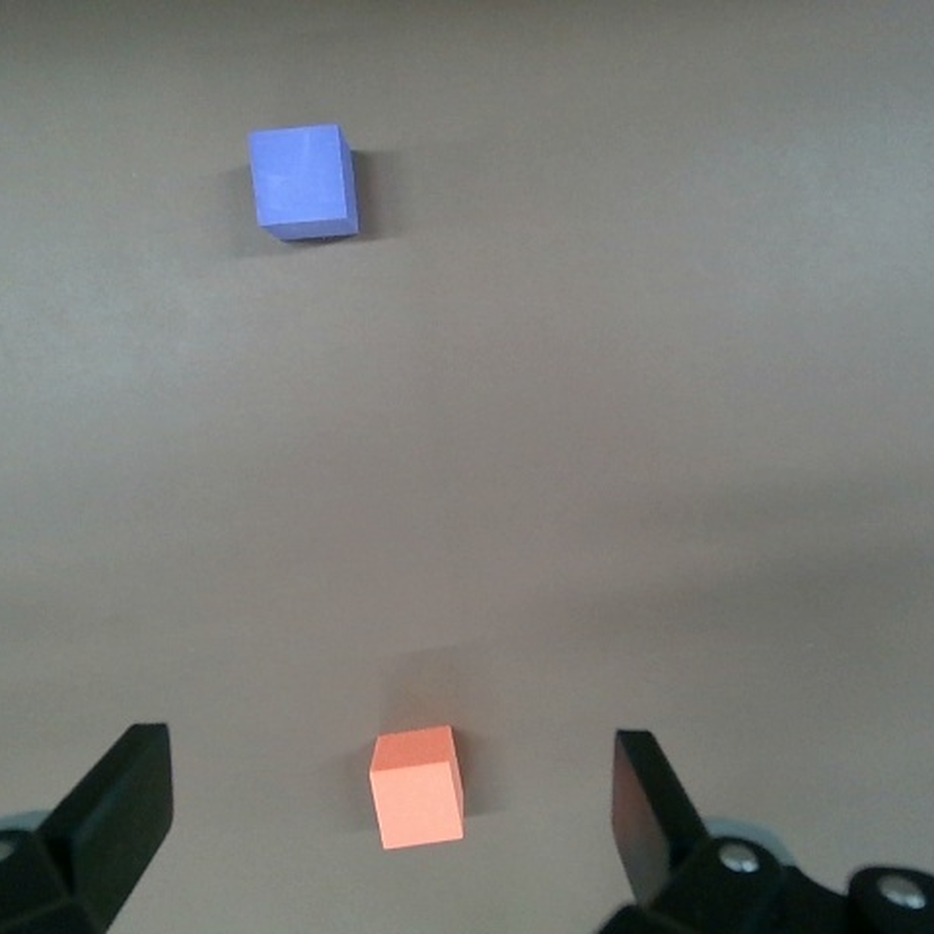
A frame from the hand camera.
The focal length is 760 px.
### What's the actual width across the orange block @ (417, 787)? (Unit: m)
0.066m

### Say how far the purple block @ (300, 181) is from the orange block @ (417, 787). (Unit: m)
0.435m

